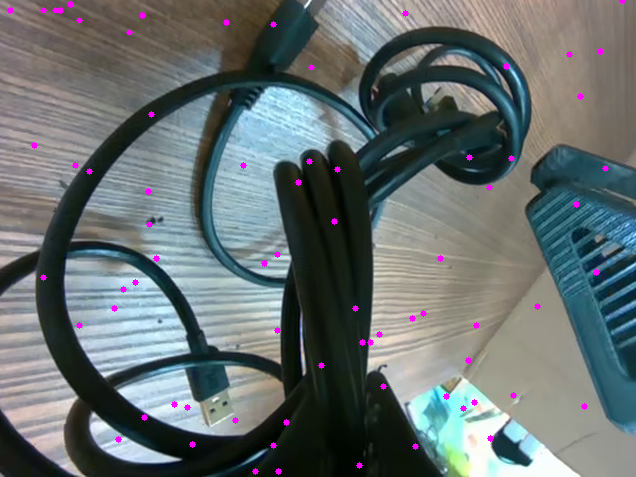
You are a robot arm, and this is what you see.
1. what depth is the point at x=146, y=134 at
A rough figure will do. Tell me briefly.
Its depth is about 159 mm.
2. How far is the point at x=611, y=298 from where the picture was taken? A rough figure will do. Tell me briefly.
About 124 mm from the camera.
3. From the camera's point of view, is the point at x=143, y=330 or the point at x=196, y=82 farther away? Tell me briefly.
Looks like the point at x=143, y=330.
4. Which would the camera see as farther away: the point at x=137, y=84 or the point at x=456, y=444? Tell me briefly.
Probably the point at x=456, y=444.
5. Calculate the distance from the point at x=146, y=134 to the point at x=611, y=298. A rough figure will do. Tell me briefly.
~165 mm
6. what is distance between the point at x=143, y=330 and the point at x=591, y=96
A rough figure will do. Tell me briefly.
It comes to 462 mm.
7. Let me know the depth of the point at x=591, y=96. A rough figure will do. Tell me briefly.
Maybe 420 mm.
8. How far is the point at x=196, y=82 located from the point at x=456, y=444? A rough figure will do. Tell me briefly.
Just about 2607 mm.
